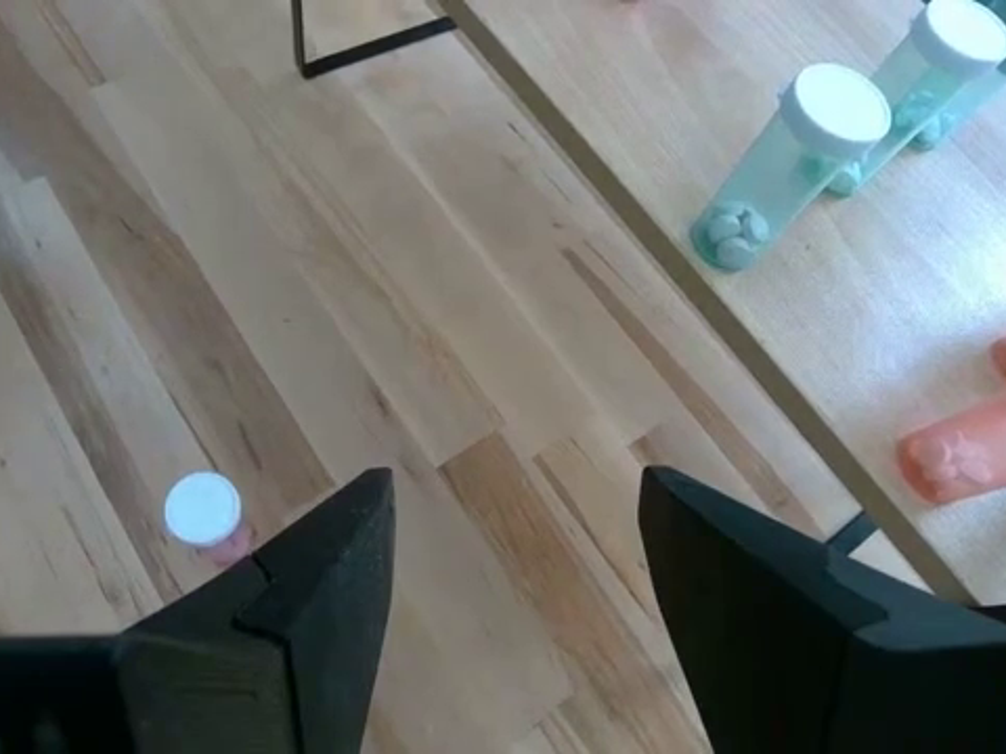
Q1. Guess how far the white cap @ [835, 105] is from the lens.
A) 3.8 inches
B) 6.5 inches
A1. B) 6.5 inches

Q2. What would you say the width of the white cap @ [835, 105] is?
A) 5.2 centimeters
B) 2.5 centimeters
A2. B) 2.5 centimeters

